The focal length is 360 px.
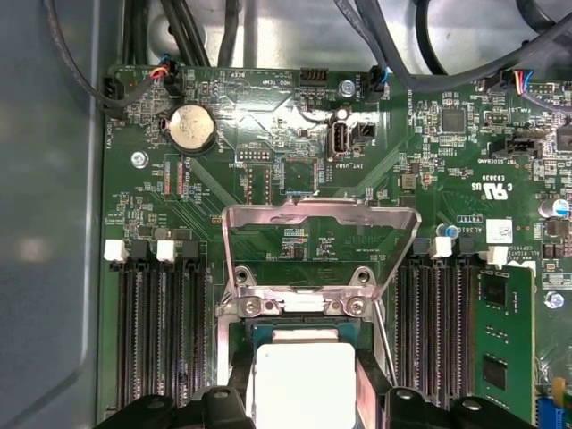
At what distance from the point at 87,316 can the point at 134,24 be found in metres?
0.142

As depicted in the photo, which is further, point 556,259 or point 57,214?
point 556,259

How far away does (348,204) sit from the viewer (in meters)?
0.164

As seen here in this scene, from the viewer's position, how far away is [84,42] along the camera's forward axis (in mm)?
145

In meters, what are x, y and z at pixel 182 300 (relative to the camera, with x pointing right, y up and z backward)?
(-0.045, -0.036, -0.156)

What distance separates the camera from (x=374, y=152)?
0.545 feet

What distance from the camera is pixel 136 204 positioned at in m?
0.159

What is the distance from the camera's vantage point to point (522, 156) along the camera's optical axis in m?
0.170

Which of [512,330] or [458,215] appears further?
[458,215]

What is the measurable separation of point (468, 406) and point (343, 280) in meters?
0.072

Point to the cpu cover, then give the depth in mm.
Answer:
(317, 214), 163 mm

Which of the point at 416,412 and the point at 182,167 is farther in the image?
the point at 182,167

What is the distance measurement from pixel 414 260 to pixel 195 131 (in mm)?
113

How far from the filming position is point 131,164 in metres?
0.159

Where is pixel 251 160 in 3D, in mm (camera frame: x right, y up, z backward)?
(-15, 26, -163)

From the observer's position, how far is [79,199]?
14.4cm

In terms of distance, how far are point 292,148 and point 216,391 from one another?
0.344 ft

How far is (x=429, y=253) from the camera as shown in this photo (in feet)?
0.502
